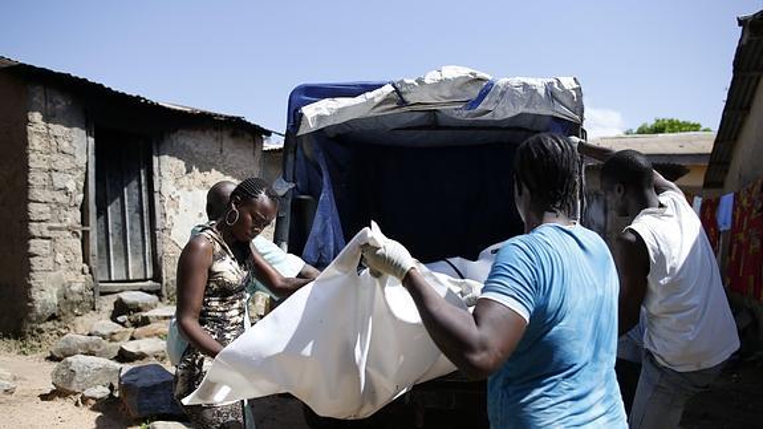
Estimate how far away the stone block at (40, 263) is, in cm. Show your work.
Edge pixels: (30, 263), (54, 263)
True size ≈ 25.9 cm
Apparent size = 54 - 30 = 24 px
Focal length ≈ 600 px
Distance = focal length × true size / apparent size = 600 × 25.9 / 24 = 647.5 cm
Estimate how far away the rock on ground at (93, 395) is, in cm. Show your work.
Edge pixels: (80, 401), (110, 388)
True size ≈ 26.4 cm
Apparent size = √((110 - 80)² + (401 - 388)²) = 33 px
Distance = focal length × true size / apparent size = 600 × 26.4 / 33 = 480.0 cm
